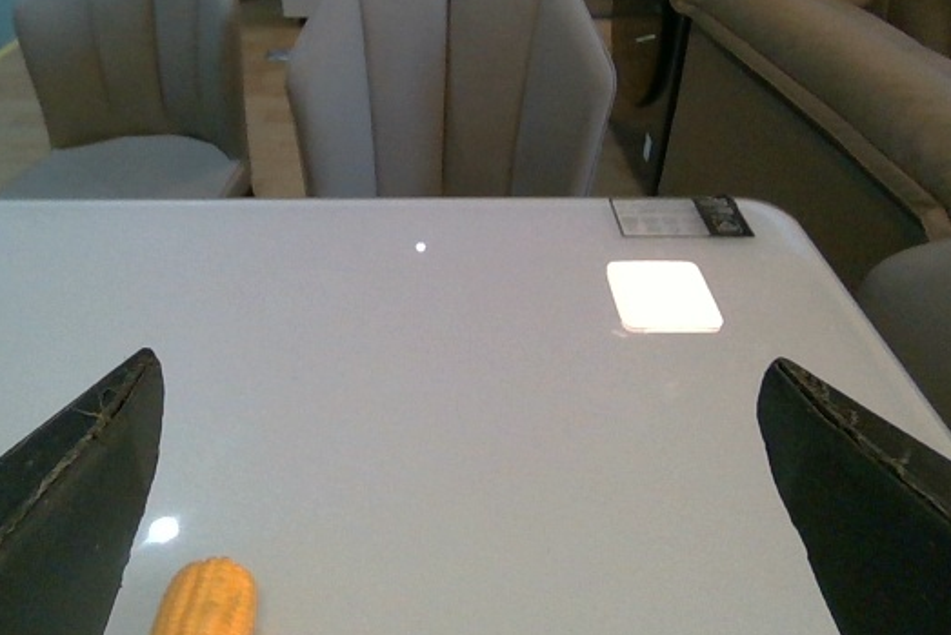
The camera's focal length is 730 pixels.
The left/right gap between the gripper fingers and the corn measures 0.11m left.
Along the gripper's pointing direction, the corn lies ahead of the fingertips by 0.15m.
